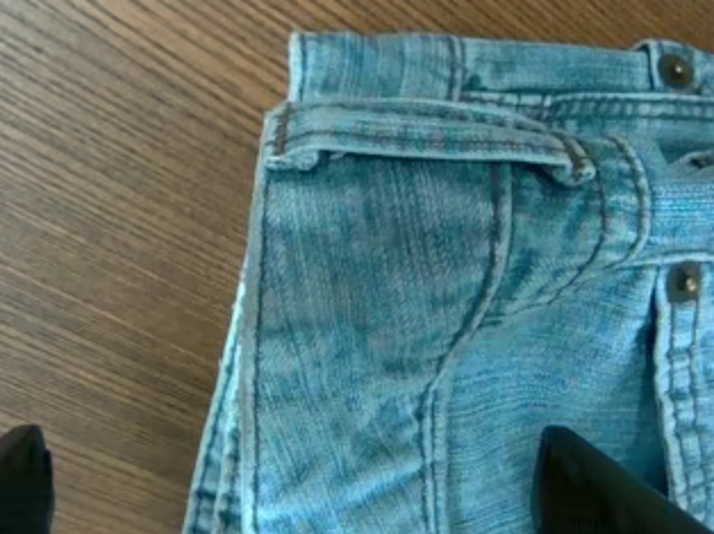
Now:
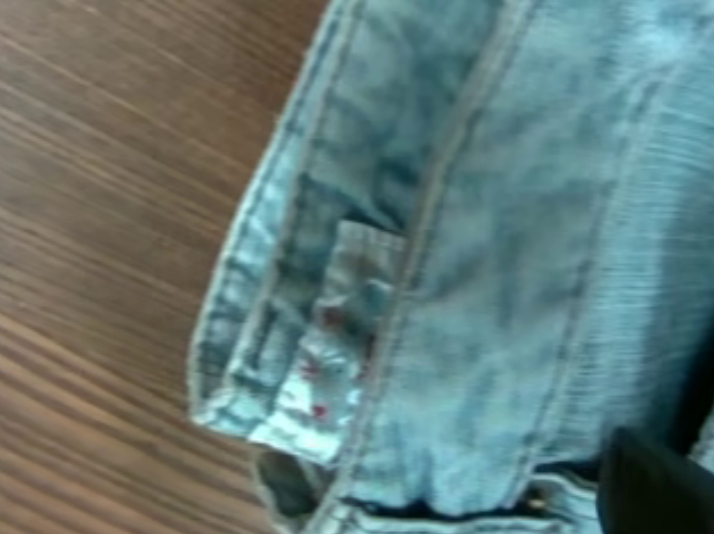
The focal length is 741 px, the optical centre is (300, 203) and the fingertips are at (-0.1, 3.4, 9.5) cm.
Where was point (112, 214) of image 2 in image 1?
[98, 412]
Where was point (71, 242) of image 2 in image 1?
[61, 439]
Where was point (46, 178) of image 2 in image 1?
[39, 383]
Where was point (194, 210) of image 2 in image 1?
[173, 404]
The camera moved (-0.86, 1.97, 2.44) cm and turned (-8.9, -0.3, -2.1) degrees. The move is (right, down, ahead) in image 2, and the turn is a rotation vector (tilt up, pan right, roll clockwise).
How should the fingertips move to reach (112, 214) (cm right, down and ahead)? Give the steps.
Match in image 1: (98, 412)
Lens distortion: small
Corrected for the turn = (98, 412) rotated by (8.9, 0.3, 2.1) degrees = (103, 285)
Disparity in y = 285 - 214 = 71 px
Pixels from centre = 285 - 203 = 82 px
Depth = (focal length * move down - pixels from centre * move ahead) / disparity = (741 * 1.97 - 82 * 2.44) / 71 = (1459.77 - 200.08) / 71 = 1259.69 / 71 = 17.7 cm
Right of the camera = (x - centre x) * depth / focal length = (112 - 300) * 17.7 / 741 = -4.5 cm
Down from the camera = (y - centre y) * depth / focal length = (214 - 203) * 17.7 / 741 = 0.3 cm
From the fingertips = (right, down, depth) - fingertips = (-4.5, 0.3, 17.7) - (-0.1, 3.4, 9.5) = (-4.4, -3.1, 8.2) cm
Between the fingers? no
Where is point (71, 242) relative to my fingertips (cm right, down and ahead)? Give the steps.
Match in image 1: (61, 439)
Lens distortion: small
Corrected for the turn = (61, 439) rotated by (8.9, 0.3, 2.1) degrees = (67, 309)
Disparity in y = 309 - 242 = 67 px
Pixels from centre = 309 - 203 = 106 px
Depth = (focal length * move down - pixels from centre * move ahead) / disparity = (741 * 1.97 - 106 * 2.44) / 67 = (1459.77 - 258.64) / 67 = 1201.13 / 67 = 17.9 cm
Right of the camera = (x - centre x) * depth / focal length = (71 - 300) * 17.9 / 741 = -5.5 cm
Down from the camera = (y - centre y) * depth / focal length = (242 - 203) * 17.9 / 741 = 0.9 cm
From the fingertips = (right, down, depth) - fingertips = (-5.5, 0.9, 17.9) - (-0.1, 3.4, 9.5) = (-5.4, -2.5, 8.4) cm
Between the fingers? no
